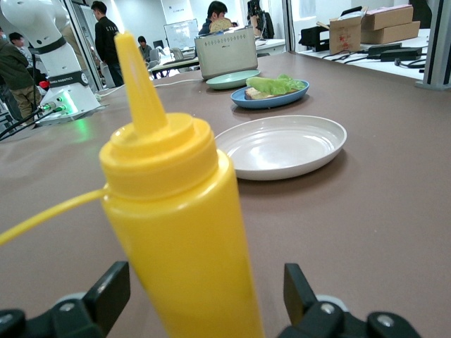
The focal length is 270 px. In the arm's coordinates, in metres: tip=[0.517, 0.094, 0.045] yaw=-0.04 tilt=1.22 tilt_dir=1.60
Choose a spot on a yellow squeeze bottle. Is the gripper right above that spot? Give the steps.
Yellow squeeze bottle: pixel (171, 202)
Where the gripper would land: (225, 321)
Offset right in the image ≈ 0.010 m (measured in the arm's xy plane; from this camera angle, the point appears left of the landing spot)
Offset up in the image ≈ -0.054 m (measured in the arm's xy plane; from this camera angle, the point appears above the landing spot)
Image right, in the arm's axes = (cos(yaw), sin(yaw)) = (cos(-0.04), sin(-0.04)) = (0.999, -0.040)
Image up, in the arm's axes = (-sin(yaw), cos(yaw)) = (0.040, 0.999)
Move = offset right · image right + offset up · image up = 0.010 · (0.999, -0.040) + (-0.054) · (0.040, 0.999) = (0.008, -0.054) m
Target = tip + move = (0.517, 0.094) + (0.008, -0.054) = (0.525, 0.040) m
Length of the move = √(0.008² + (-0.054)²) = 0.055 m
Lined up (within 0.02 m)? 0.055 ≥ 0.02, so no
